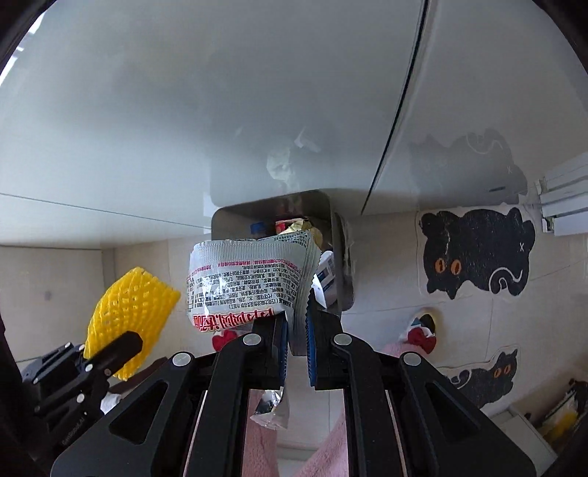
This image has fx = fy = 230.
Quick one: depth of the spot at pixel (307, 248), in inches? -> 4.9 inches
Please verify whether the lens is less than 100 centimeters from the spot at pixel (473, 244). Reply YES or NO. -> YES
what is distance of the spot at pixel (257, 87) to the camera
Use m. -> 0.096 meters
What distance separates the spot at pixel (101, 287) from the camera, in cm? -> 78.7 centimeters
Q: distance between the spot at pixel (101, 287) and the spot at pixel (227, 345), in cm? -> 117.3 centimeters
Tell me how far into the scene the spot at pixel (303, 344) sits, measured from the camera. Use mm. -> 103 millimeters
